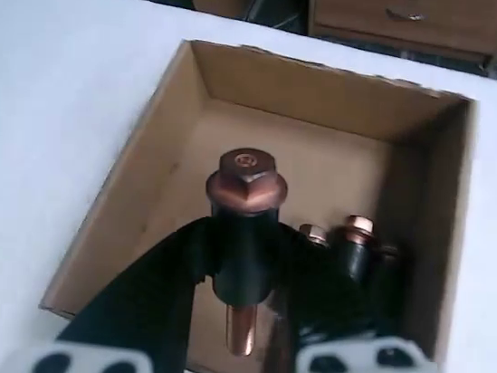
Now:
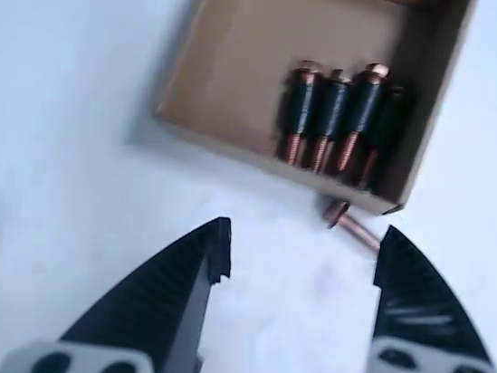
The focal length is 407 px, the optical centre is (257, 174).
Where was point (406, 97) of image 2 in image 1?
[402, 260]
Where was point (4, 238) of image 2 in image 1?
out of view
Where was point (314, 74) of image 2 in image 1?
hidden
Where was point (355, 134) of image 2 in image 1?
hidden
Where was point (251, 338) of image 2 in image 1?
out of view
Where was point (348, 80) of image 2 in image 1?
[322, 239]
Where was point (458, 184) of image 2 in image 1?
out of view
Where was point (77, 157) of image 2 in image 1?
out of view
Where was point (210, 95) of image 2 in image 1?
hidden
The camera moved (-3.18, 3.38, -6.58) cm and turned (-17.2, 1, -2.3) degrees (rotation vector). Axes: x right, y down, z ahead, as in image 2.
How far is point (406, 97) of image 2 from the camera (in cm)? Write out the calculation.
In image 1: (402, 260)
Lens distortion: small
With the camera's turn undone = (402, 260) rotated by (17.2, -1, 2.3) degrees = (390, 142)
Parallax in y = 142 - 97 = 45 px
Pixels from centre = 142 - 174 = -32 px
Depth = (focal length * move down - pixels from centre * move ahead) / parallax = (407 * 3.38 - (-32) * (-6.58)) / 45 = (1375.66 - 210.56) / 45 = 1165.1 / 45 = 25.9 cm
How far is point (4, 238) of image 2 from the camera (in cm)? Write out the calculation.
In image 1: out of view, so can't triangulate
Estimated depth ~ 28.4 cm
